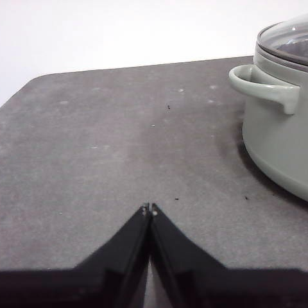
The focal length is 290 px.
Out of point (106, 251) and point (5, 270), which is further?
point (5, 270)

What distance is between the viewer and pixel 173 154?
15.40 inches

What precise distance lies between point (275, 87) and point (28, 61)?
26.86 inches

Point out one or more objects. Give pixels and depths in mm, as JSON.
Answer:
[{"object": "steamer", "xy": [305, 142], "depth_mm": 247}]

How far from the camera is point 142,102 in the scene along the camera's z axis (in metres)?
0.55

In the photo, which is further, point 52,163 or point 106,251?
point 52,163

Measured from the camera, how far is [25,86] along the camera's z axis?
2.328 ft

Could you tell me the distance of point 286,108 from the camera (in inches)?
9.60

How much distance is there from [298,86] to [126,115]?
31.8 centimetres

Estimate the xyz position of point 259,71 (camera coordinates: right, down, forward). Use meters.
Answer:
(0.100, -0.079, 0.280)

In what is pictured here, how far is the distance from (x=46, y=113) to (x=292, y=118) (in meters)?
0.44

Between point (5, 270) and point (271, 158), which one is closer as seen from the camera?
point (5, 270)

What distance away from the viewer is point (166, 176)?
1.146ft

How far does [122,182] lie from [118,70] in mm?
469

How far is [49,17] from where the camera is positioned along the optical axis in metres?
0.69

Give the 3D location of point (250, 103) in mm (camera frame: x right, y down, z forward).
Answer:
(102, -53, 311)

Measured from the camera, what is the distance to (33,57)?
0.74m

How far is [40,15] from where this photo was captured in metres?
0.69
